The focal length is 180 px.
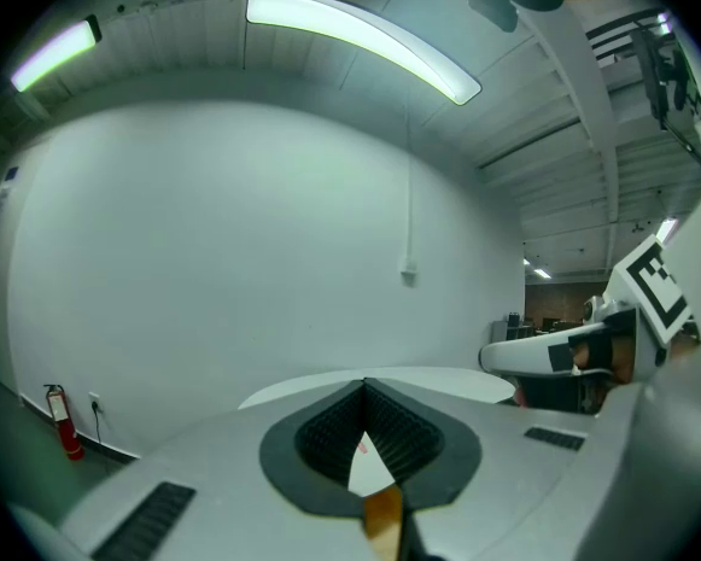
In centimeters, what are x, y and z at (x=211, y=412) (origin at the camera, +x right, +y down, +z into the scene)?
(-64.2, 58.5, 60.3)

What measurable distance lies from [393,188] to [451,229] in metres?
0.537

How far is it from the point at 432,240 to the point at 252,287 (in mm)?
1068

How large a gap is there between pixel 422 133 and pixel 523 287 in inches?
80.13

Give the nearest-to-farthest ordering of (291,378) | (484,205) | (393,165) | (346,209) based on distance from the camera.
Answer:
(291,378) → (346,209) → (393,165) → (484,205)

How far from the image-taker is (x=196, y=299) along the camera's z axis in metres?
0.643

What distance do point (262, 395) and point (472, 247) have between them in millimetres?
1625

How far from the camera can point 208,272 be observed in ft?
2.199

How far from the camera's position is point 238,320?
0.703 metres

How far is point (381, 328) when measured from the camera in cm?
94.0

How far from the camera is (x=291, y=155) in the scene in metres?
0.825

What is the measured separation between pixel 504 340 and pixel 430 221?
3.880 feet

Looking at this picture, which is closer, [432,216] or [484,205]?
[432,216]

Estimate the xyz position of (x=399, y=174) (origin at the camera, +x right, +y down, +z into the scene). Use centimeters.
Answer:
(31.0, -68.9, 106.1)

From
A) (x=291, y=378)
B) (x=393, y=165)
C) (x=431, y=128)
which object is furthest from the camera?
(x=431, y=128)

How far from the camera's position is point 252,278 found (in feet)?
2.420

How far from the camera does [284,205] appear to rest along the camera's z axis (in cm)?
80.4

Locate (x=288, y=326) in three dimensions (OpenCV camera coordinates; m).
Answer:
(-0.275, 0.202, 0.778)

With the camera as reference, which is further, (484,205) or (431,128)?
(484,205)

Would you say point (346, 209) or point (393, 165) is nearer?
point (346, 209)

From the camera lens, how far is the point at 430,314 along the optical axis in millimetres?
1067

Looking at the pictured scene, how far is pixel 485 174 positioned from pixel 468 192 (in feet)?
1.606

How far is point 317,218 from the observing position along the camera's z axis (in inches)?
33.78
